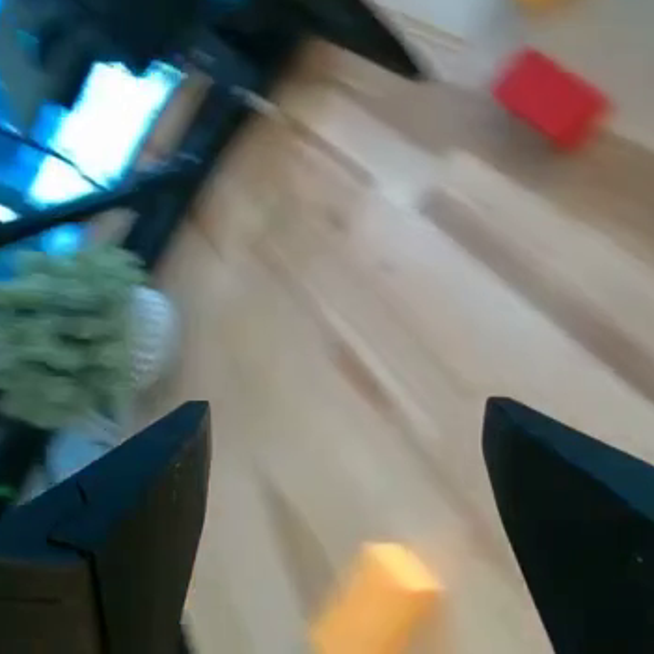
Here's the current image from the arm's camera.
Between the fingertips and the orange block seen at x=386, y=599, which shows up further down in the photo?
the orange block seen at x=386, y=599
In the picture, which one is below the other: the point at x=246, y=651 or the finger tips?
the point at x=246, y=651
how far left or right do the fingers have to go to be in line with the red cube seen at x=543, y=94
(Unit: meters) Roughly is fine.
right 0.11 m
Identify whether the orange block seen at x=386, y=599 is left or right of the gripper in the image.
right
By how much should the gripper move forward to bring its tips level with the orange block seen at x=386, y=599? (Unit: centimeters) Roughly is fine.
12 cm
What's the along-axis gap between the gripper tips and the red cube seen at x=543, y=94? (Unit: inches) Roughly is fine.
9 in
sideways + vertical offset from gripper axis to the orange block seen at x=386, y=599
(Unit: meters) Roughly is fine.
right 0.03 m, down 0.16 m
